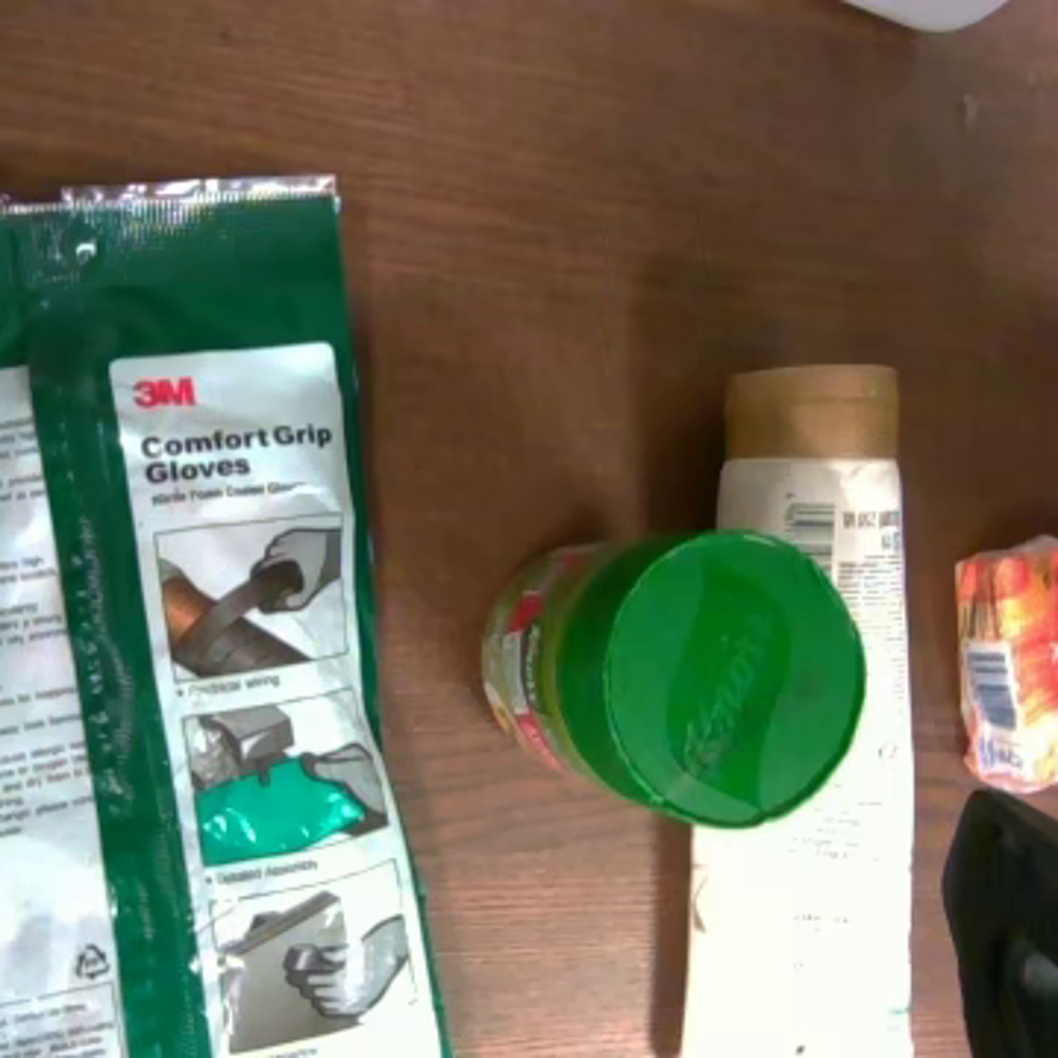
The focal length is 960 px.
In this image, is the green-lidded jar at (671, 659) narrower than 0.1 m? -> yes
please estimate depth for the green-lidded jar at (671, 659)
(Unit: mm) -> about 205 mm
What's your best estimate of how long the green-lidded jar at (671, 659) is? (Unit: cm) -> about 9.4 cm
